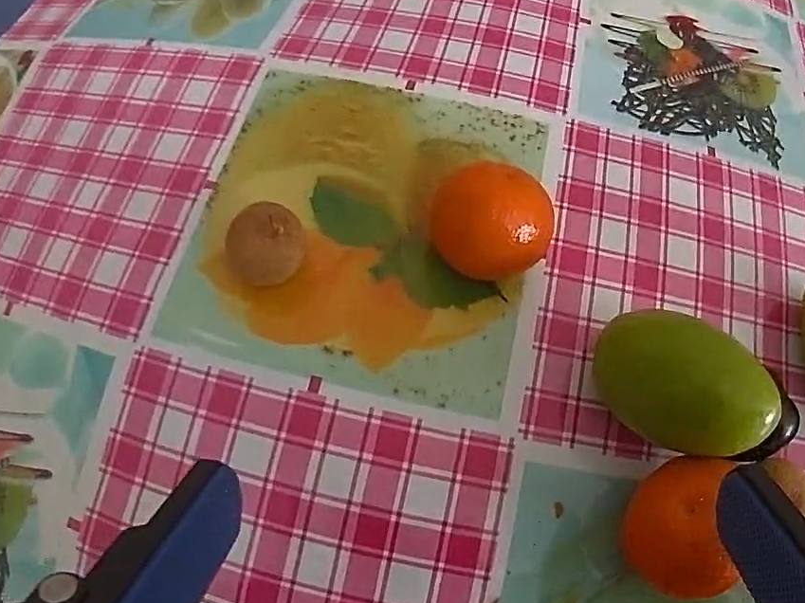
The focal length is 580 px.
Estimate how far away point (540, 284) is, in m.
0.185
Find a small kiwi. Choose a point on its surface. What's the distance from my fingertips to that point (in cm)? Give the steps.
Where the fingertips would meet: at (474, 447), depth ≈ 13.1 cm
Small kiwi: at (265, 245), depth ≈ 15.9 cm
Forward = object depth - fingertip depth = 15.9 - 13.1 = 2.8 cm
Right of the fingertips ≈ -6.0 cm
Down from the fingertips ≈ -4.9 cm
Straight-line distance = sqrt(forward^2 + right^2 + down^2) = sqrt(2.8^2 + (-6.0)^2 + (-4.9)^2) = 8.2 cm
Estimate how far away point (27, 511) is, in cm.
13.4
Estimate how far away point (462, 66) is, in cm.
21.8
